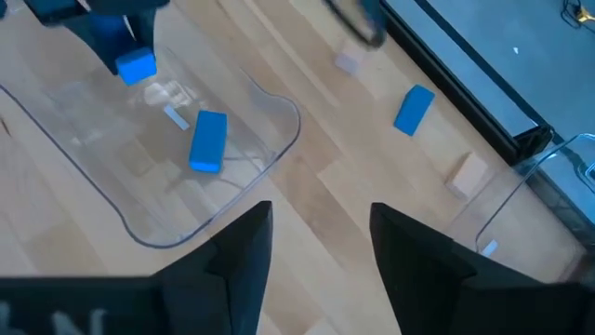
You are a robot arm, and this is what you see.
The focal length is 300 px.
I'm trying to figure out how much farther back the surface at 398,97 is than the surface at 178,139. Any idea? Round it. Spell it out.
Eight centimetres.

Camera-to-surface at 344,184 range? Round it. Spell it out.
Thirty-eight centimetres.

Where along the depth axis is the surface at 522,34, counting from the camera? Round it. Spell it out.
One hundred seventy-three centimetres.

please estimate depth for the surface at 33,108
Round it. Spell it out.
Thirty-three centimetres.

Work out how far the surface at 60,175 is from the camera's viewpoint. Round it. Spell it out.
Thirty-two centimetres.

